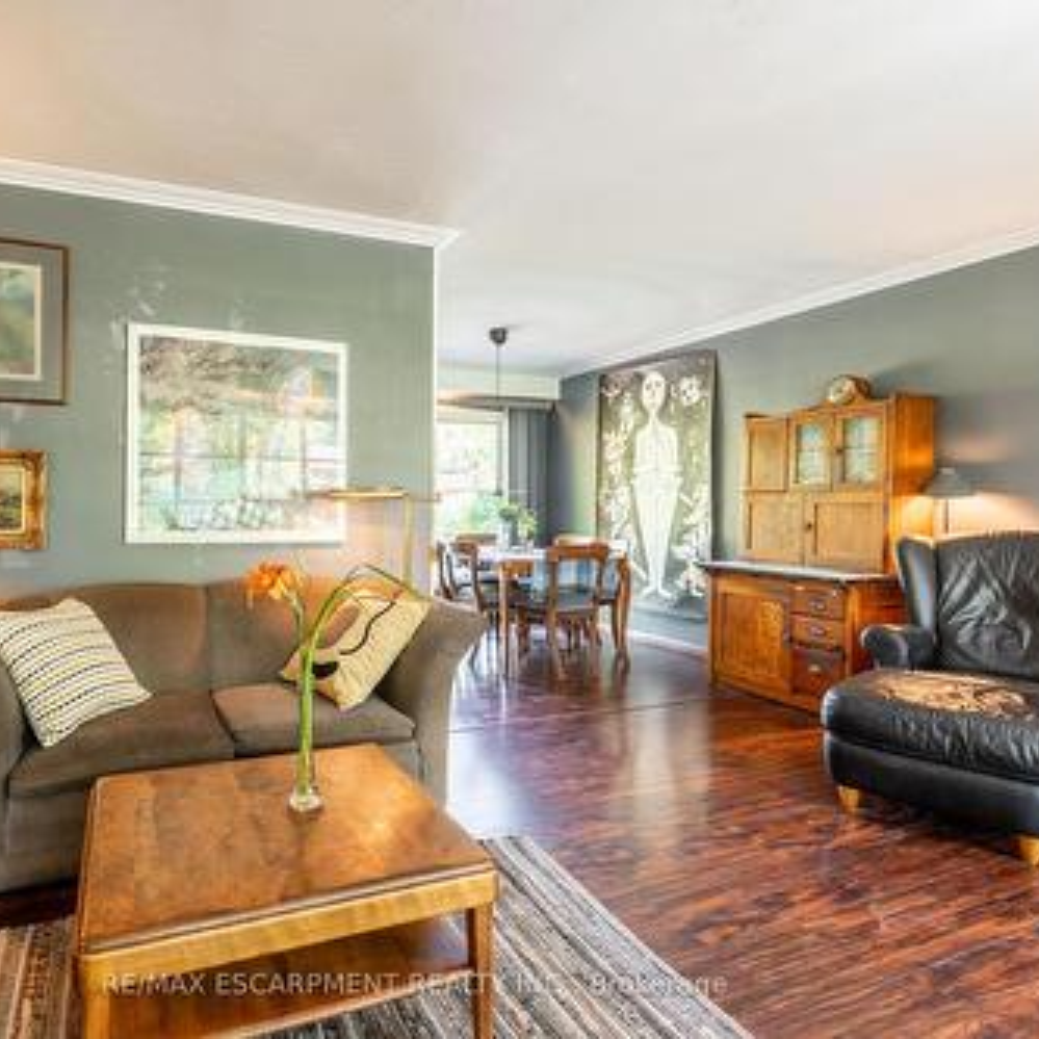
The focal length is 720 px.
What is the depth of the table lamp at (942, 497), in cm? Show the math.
Edges: (968, 479), (935, 532)
True span ~ 33.3 cm
Span in pixels = sqrt((968 - 935)**2 + (532 - 479)**2) = 62 px
Depth = focal length * true span / span in pixels = 720 * 33.3 / 62 = 386.7 cm
